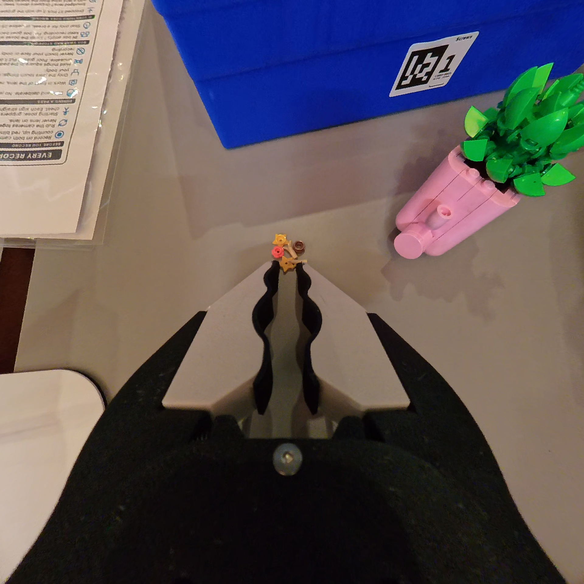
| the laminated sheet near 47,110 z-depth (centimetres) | 17.9 |
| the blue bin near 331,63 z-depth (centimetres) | 12.9 |
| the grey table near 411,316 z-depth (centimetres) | 14.8 |
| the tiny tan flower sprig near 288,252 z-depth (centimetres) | 15.7 |
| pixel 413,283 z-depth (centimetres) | 15.2 |
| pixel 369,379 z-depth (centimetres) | 7.1 |
